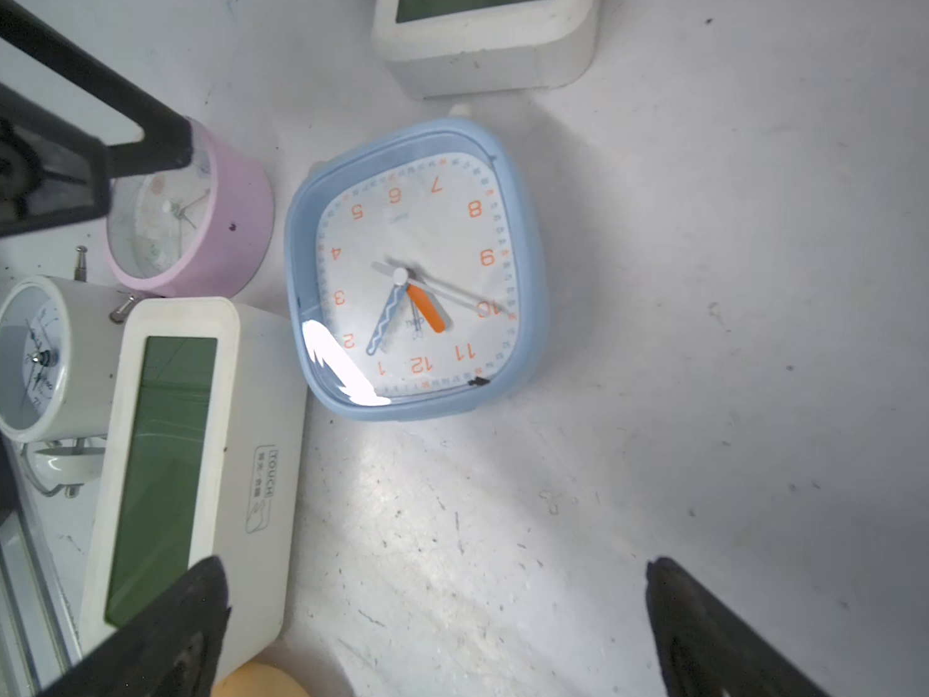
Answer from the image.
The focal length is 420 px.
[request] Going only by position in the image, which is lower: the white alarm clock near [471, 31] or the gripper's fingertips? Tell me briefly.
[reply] The gripper's fingertips are lower in the image.
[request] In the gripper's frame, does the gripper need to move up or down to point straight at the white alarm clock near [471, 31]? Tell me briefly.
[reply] You'd move up.
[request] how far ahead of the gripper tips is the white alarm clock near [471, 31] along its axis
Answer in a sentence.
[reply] Along the tool axis, the white alarm clock near [471, 31] sits beyond the tool tip by 5 inches.
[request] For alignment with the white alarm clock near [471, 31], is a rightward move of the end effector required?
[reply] Yes
